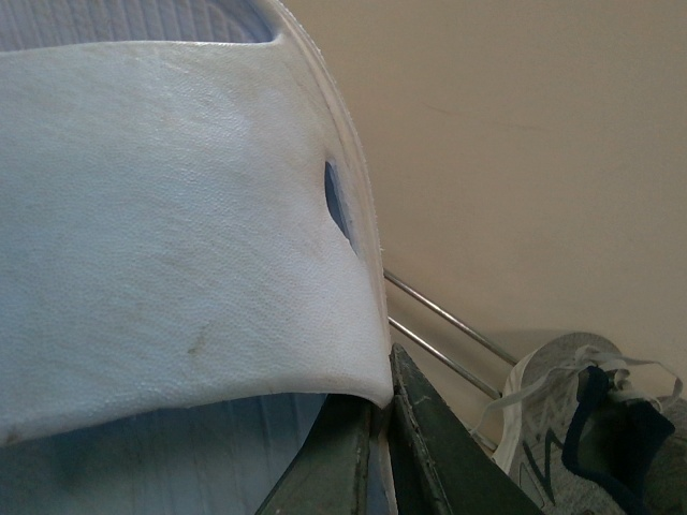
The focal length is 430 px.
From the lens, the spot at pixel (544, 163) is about 38.9 centimeters away.
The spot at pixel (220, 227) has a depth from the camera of 6.5 centimeters.
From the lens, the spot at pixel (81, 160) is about 6.5 centimeters away.
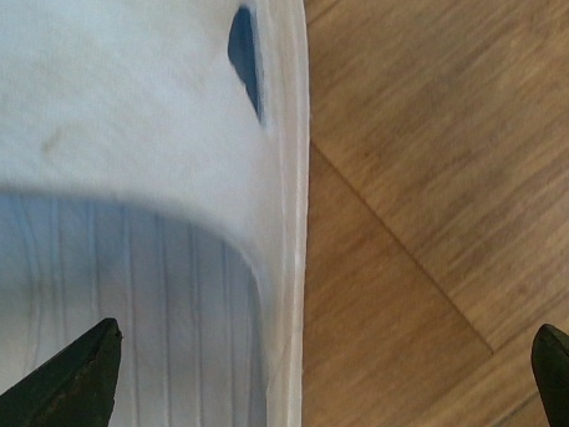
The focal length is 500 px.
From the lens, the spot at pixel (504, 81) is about 13.2 centimeters away.
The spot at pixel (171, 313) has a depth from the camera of 12.9 centimeters.
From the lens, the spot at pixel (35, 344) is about 13.0 centimeters away.
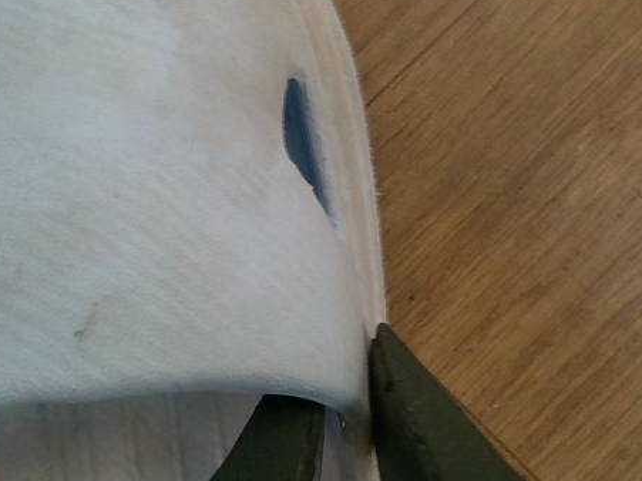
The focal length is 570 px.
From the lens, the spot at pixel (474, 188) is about 12.0 centimeters away.
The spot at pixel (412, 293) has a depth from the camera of 11.9 centimeters.
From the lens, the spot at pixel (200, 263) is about 6.8 centimeters away.
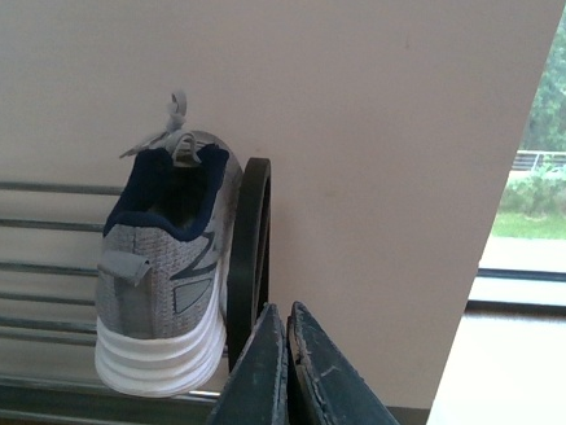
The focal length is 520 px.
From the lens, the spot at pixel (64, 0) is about 41.4 centimeters away.
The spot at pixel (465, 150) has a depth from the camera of 48.8 centimeters.
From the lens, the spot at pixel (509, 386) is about 101.1 centimeters away.
